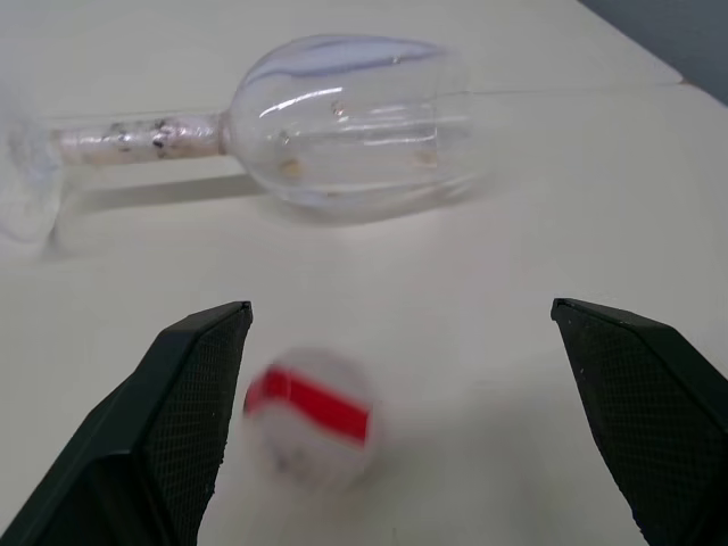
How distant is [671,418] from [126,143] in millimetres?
216

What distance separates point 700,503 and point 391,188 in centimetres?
18.3

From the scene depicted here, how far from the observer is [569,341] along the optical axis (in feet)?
0.32

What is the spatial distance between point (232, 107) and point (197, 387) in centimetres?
16.4

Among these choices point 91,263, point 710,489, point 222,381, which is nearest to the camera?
point 710,489

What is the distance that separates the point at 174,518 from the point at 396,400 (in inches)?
3.60

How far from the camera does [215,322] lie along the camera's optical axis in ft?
0.27

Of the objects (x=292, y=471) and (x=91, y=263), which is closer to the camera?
(x=292, y=471)

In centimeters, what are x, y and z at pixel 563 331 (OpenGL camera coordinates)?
(4.5, -1.3, -9.8)

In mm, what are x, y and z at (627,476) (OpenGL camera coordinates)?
(45, -34, -74)

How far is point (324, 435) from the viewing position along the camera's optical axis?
13.6 cm

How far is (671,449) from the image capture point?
65mm

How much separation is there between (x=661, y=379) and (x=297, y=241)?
15.3 cm

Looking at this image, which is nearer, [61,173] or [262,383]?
[262,383]

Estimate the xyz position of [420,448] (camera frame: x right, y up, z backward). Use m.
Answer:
(0.019, -0.054, -0.135)

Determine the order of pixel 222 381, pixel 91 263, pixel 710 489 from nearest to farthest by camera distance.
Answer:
pixel 710 489
pixel 222 381
pixel 91 263

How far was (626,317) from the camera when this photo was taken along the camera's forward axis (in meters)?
0.08

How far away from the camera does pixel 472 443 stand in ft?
0.44

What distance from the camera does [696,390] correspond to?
62 mm

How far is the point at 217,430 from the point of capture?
3.11 inches

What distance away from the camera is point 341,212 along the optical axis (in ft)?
0.70

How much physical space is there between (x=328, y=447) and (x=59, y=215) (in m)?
0.16

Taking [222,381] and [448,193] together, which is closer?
[222,381]
